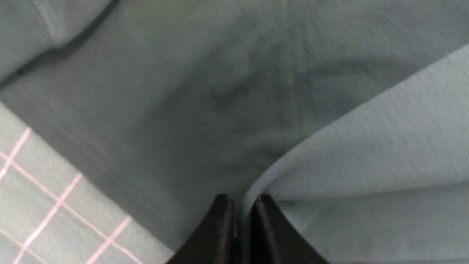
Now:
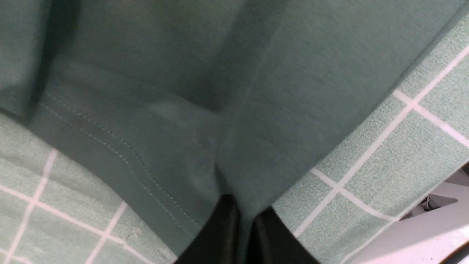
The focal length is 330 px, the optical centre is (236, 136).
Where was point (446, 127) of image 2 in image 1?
out of view
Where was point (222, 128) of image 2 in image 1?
out of view
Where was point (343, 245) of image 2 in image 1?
out of view
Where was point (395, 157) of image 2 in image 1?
out of view
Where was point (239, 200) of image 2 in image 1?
on the gripper
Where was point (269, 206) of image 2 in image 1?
on the gripper
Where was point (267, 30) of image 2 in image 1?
out of view
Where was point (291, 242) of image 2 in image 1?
on the gripper
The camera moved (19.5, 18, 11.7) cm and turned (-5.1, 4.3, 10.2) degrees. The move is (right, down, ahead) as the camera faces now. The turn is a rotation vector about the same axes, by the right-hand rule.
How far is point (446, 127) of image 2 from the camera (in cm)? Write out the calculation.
In image 1: out of view, so can't triangulate
Depth ≈ 14.4 cm
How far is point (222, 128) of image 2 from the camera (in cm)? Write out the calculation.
In image 1: out of view, so can't triangulate
Depth ≈ 13.9 cm
